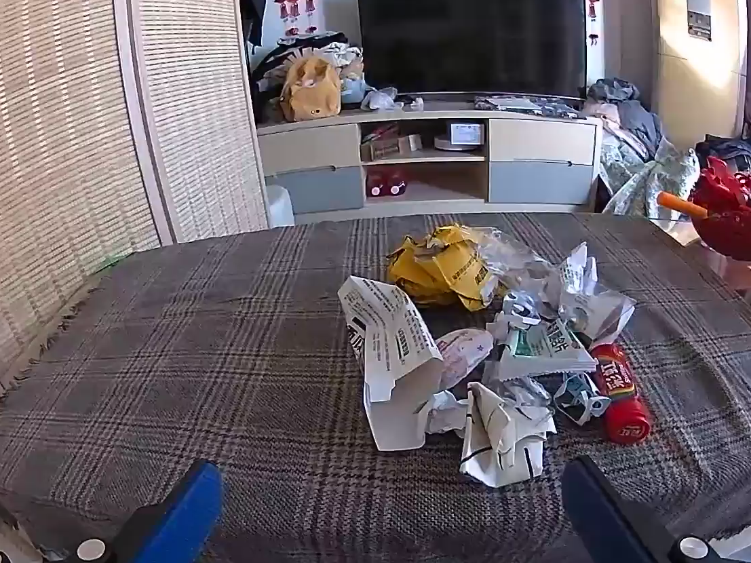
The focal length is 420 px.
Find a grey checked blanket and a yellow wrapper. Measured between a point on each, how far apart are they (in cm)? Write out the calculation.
Grey checked blanket: at (215, 351), depth ≈ 40.2 cm
Yellow wrapper: at (441, 268), depth ≈ 37.1 cm
Gap in the image plane ≈ 23.8 cm
Depth gap = 40.2 − 37.1 = 3.1 cm
Total distance = √(gap in the image plane² + depth gap²) = √(23.8² + 3.1²) = 24.0 cm
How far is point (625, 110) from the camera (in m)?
1.505
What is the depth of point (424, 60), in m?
1.585
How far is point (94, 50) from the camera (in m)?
0.471
